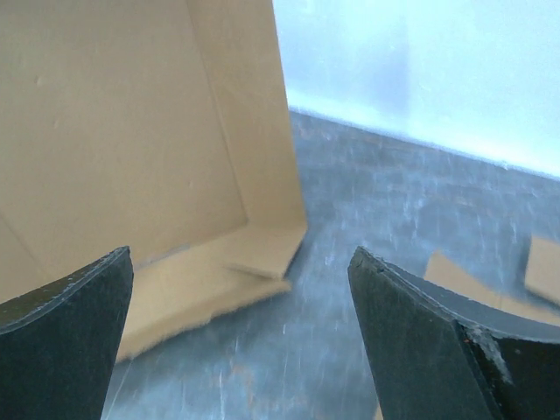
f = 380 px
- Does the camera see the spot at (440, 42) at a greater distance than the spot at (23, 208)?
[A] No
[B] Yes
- B
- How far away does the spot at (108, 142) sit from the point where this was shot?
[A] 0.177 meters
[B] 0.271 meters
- B
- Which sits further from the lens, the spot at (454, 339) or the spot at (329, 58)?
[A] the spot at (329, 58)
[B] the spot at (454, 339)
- A
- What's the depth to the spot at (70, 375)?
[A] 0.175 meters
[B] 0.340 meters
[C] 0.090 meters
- C
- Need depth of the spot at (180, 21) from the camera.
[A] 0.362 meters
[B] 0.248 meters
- B
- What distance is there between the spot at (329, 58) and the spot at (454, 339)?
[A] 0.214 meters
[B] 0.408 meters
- B
